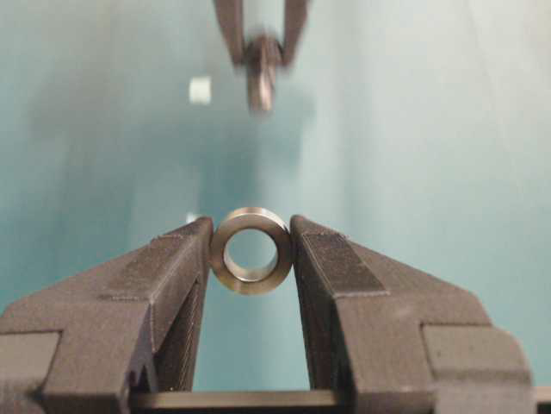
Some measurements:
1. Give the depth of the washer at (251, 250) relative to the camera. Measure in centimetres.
24 cm.
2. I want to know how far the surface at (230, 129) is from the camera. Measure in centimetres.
26 cm.
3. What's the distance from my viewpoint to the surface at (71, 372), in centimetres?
7 cm.
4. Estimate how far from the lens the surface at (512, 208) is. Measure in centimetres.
26 cm.
